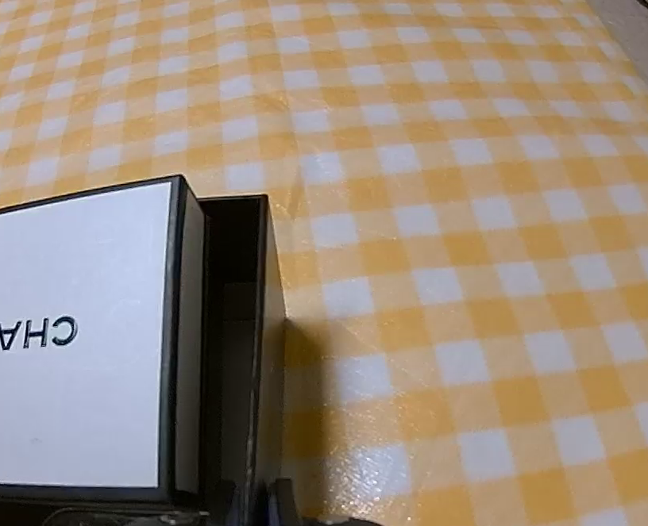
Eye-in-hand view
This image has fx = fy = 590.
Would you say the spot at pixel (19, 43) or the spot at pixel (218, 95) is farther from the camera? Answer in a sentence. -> From the camera's viewpoint, the farther of the spot at pixel (19, 43) and the spot at pixel (218, 95) is the spot at pixel (19, 43).
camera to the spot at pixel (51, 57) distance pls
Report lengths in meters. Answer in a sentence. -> The camera is separated from the spot at pixel (51, 57) by 0.373 m.
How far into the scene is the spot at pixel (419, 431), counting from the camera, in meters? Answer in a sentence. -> By my estimate, the spot at pixel (419, 431) is 0.203 m from the camera.
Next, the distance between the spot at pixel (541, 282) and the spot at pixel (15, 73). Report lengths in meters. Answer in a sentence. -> Measured in 3D, the distance from the spot at pixel (541, 282) to the spot at pixel (15, 73) is 0.364 m.
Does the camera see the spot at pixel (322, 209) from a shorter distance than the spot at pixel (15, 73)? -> yep
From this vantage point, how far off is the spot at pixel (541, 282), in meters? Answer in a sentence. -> In this image, the depth of the spot at pixel (541, 282) is roughly 0.243 m.
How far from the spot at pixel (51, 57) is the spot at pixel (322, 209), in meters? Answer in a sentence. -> The distance of the spot at pixel (322, 209) from the spot at pixel (51, 57) is about 0.250 m.
